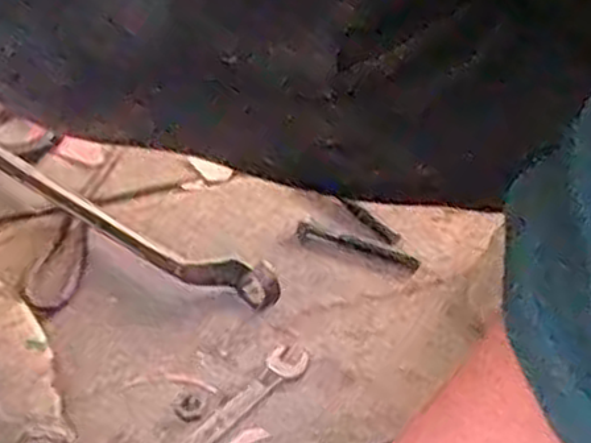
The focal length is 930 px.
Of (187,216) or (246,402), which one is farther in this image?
(187,216)

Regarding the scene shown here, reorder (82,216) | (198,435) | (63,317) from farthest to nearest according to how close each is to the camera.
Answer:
(82,216)
(63,317)
(198,435)

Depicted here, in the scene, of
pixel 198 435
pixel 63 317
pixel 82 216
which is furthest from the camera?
pixel 82 216

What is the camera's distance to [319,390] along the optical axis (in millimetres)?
607

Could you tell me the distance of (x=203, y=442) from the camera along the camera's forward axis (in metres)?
0.579

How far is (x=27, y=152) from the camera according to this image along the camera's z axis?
29.95 inches

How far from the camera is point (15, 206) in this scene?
728 mm

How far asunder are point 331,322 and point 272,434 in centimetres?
9.6

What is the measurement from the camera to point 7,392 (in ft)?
1.907

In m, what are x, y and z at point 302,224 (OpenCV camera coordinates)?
(0.006, 0.002, 0.702)

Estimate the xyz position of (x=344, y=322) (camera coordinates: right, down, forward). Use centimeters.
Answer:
(3.4, 6.9, 64.7)

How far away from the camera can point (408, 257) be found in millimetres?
692

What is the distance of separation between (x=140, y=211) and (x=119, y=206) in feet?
0.061

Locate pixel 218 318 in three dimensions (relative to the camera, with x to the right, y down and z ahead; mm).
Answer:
(-51, 65, 647)

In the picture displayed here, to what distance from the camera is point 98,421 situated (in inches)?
23.29

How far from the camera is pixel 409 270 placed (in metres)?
0.682

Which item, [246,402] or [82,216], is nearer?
[246,402]

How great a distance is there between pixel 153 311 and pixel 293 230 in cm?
11.9

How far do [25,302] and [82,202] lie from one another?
11.7 centimetres

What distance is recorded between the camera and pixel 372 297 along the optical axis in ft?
2.178

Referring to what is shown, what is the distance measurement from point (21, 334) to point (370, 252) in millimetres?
243

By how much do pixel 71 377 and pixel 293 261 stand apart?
0.569 feet

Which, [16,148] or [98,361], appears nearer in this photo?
[98,361]
